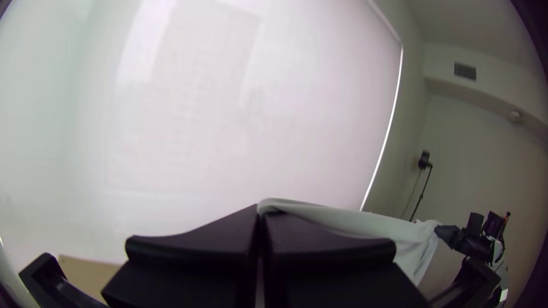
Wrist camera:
Could you tell me how far apart the spot at pixel x=190, y=174 and the spot at pixel x=327, y=196 really are in mm? Close to 613mm.
Could you tell me how far apart the spot at pixel x=404, y=32 and the spot at pixel x=221, y=53 really are in mm? Close to 1249mm.
Could you tell me how far apart the spot at pixel x=399, y=169 and the spot at pixel x=339, y=49 really are in mm? Close to 1164mm.
Guess how far the spot at pixel x=399, y=169 is from the lens. (Unit: mm) Its depth is about 1287mm.
What's the z-distance of the spot at pixel x=327, y=196 from the camera in mm? That's 846mm.
In this image, is the spot at pixel x=404, y=32 over 1800mm away from the camera? no
Can you tell if the spot at pixel x=190, y=174 is more than 1000mm away from the camera? no
Along the viewing direction, how far away is the spot at pixel x=339, y=49 in mm? I'd estimate 619mm.
